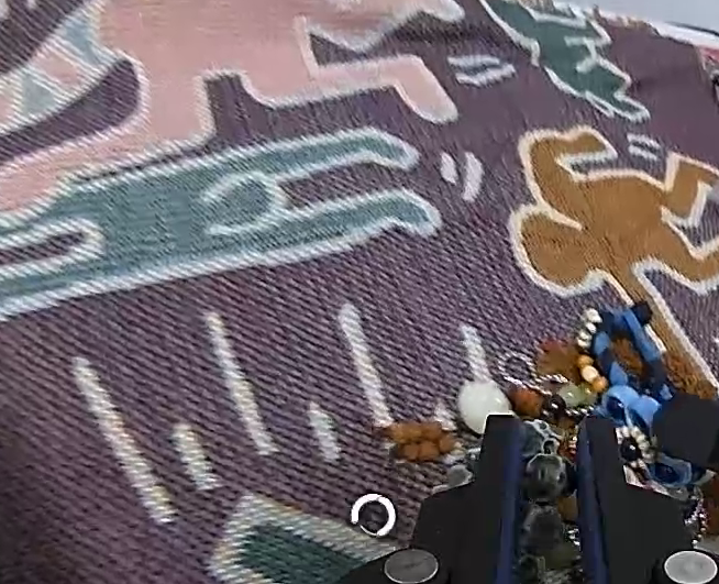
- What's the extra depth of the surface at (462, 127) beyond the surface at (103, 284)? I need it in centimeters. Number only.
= 10.7
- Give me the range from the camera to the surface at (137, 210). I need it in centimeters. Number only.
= 24.9
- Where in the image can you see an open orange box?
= No open orange box in view
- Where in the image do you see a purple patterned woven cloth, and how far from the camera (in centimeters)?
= (187, 265), 23.9 centimetres
